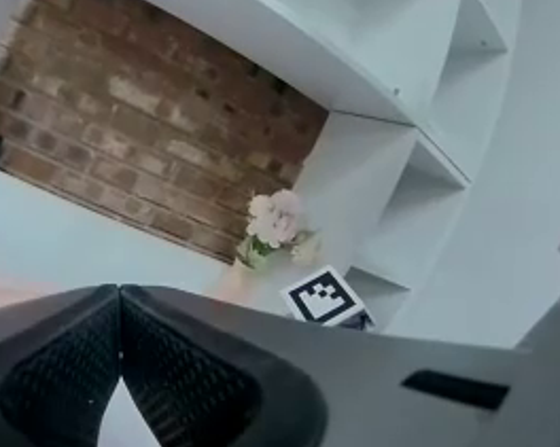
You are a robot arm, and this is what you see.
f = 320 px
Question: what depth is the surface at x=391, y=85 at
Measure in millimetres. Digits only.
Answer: 630

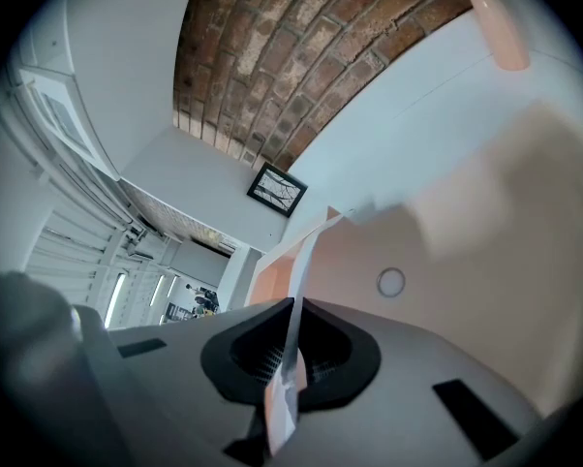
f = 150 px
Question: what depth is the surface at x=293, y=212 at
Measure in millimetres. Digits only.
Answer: 455

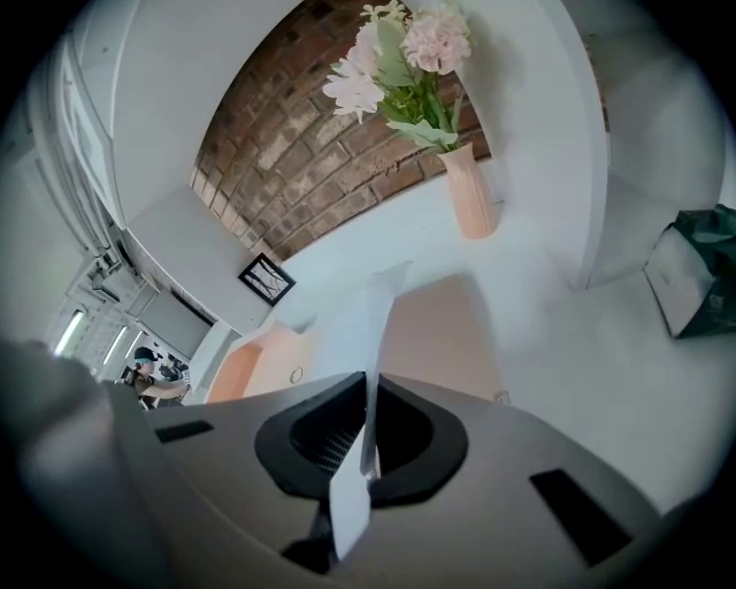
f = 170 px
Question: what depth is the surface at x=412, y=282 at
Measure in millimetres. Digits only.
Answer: 250

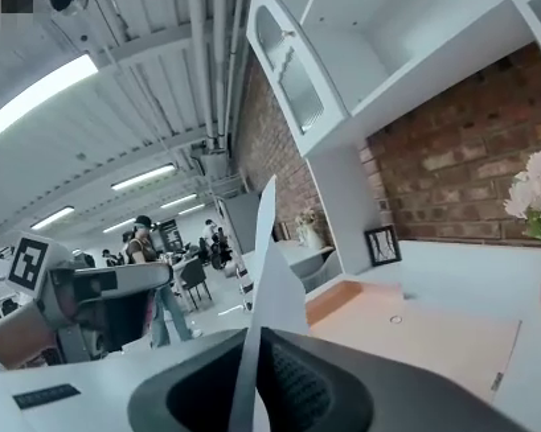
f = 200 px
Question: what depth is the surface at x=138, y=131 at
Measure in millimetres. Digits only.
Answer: 2549

